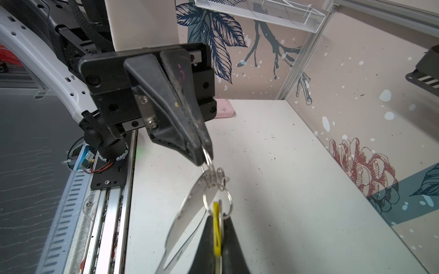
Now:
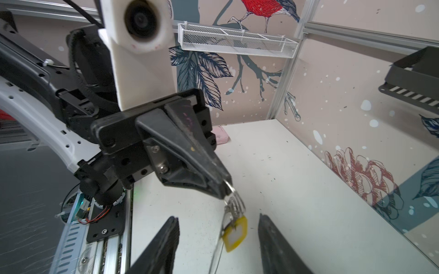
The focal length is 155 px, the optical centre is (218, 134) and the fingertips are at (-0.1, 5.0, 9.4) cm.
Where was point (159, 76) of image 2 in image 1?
[159, 21]
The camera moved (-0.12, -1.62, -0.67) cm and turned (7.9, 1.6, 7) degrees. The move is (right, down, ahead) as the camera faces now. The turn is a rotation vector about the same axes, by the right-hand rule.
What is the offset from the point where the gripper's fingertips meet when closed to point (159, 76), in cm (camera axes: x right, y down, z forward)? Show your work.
Same point in image 1: (159, 21)
Lens distortion: small, but non-square pixels can throw off triangulation
Depth ≈ 12.9 cm
Right of the camera ≈ -5.0 cm
Down from the camera ≈ -4.5 cm
Offset = (right, down, depth) - fingertips = (-5.0, -4.5, 12.9) - (-0.1, 5.0, 9.4) = (-4.9, -9.5, 3.5) cm
Between the fingers? no
